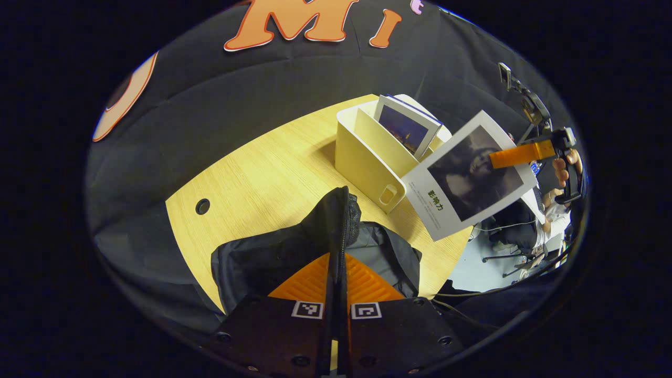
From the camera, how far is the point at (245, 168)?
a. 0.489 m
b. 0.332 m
a
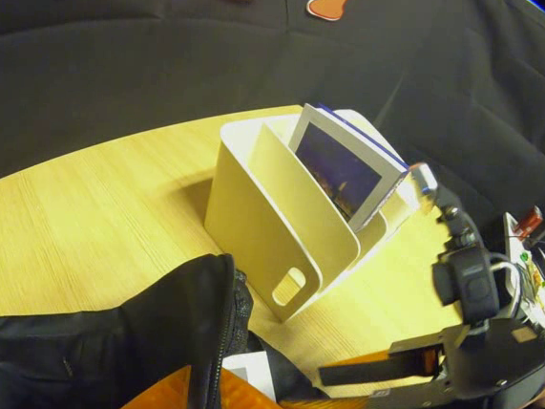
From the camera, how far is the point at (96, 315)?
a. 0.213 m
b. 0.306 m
b
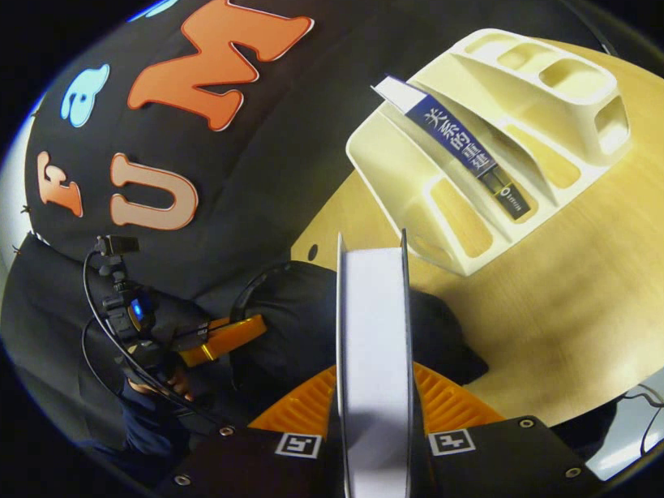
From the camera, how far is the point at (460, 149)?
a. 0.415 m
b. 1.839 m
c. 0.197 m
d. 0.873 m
c
